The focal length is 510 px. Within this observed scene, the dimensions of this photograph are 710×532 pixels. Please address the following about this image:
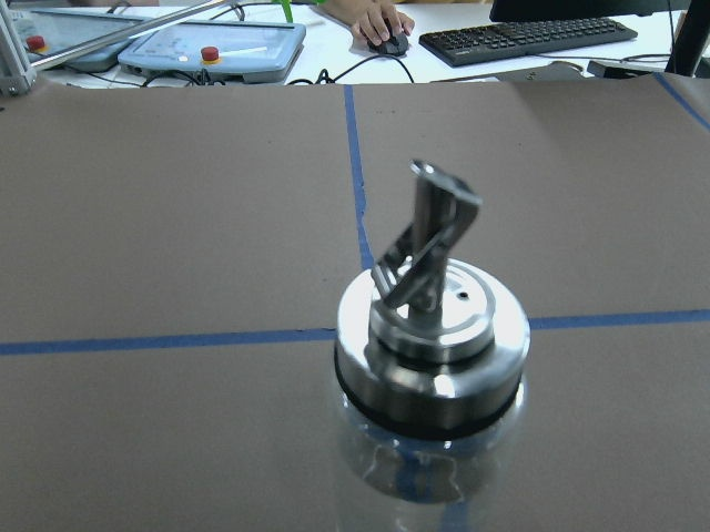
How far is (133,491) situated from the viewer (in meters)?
0.266

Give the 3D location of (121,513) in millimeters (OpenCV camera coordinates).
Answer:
(-118, 126, 257)

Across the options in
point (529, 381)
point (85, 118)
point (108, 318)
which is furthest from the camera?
point (85, 118)

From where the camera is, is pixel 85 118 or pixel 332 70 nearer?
pixel 85 118

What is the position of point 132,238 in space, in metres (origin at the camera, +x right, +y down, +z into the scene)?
(-0.181, -0.021, 0.416)

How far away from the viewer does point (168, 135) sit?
21.25 inches

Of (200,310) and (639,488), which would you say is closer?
(639,488)

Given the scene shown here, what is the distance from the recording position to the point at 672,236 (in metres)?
0.429

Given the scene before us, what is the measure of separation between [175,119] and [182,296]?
280 mm

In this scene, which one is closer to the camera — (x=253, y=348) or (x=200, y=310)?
(x=253, y=348)

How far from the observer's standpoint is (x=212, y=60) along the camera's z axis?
85.4 centimetres

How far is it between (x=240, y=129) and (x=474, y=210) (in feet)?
1.600

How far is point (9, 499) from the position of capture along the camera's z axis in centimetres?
26.2

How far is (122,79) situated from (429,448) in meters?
0.922

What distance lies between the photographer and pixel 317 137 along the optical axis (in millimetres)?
543

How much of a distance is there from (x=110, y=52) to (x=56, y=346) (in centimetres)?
74.2

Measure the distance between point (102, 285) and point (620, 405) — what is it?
35.9 centimetres

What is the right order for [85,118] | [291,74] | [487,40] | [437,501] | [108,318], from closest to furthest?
[437,501] < [108,318] < [85,118] < [291,74] < [487,40]

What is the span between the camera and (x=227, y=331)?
346 mm

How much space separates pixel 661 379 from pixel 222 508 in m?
0.273

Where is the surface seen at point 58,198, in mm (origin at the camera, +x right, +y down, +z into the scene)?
(-265, -58, 455)

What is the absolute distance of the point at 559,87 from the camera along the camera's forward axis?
2.125 feet

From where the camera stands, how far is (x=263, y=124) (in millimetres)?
562
